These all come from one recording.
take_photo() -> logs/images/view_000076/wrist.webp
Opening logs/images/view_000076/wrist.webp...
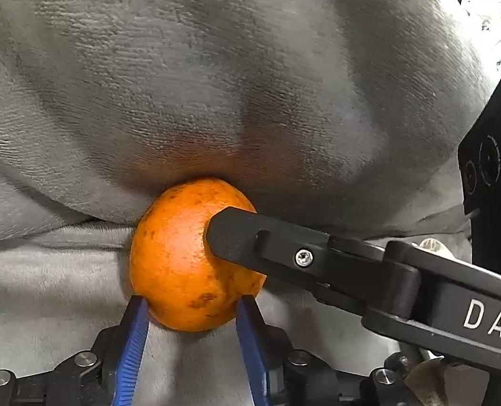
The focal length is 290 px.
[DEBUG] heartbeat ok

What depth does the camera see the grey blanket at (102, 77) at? 70 millimeters
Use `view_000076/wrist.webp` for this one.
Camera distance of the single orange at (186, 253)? 100 millimeters
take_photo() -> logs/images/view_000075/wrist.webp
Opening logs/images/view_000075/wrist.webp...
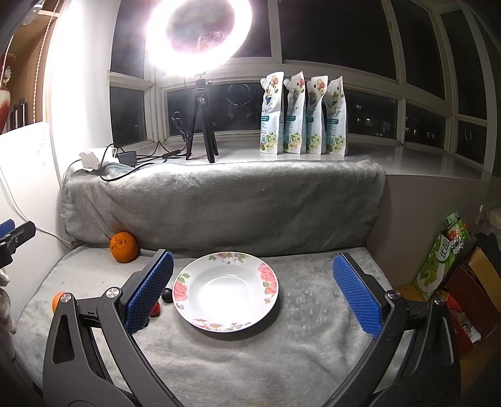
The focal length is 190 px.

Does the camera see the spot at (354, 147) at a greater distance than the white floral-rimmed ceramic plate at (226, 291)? yes
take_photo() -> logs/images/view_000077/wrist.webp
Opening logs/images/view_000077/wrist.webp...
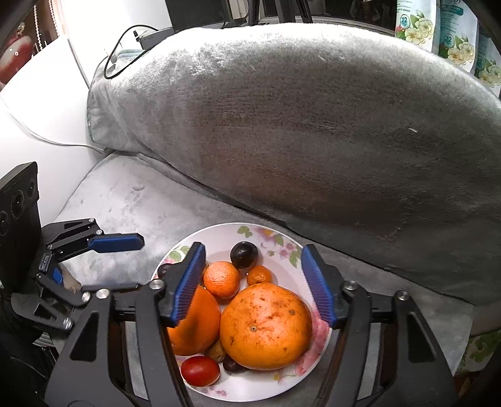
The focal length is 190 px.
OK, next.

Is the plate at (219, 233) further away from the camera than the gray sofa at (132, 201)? no
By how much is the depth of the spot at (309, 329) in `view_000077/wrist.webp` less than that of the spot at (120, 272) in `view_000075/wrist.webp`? 229 millimeters
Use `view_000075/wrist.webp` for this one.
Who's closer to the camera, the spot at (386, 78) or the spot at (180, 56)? the spot at (180, 56)
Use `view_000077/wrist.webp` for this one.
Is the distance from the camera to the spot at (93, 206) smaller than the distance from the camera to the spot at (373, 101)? no
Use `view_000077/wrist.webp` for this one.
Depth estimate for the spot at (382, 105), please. 69 millimeters
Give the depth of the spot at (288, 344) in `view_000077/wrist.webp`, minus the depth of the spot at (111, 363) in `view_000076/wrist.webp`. 34 millimeters
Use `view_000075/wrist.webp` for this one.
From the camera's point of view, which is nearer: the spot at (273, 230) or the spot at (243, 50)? the spot at (273, 230)
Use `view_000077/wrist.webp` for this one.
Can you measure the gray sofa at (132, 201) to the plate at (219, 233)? 199 millimeters
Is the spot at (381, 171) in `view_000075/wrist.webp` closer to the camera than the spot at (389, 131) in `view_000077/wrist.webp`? no
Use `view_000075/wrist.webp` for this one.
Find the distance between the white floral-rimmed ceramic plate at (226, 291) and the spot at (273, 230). 153 millimeters
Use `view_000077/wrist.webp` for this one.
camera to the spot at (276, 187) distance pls 159 millimeters
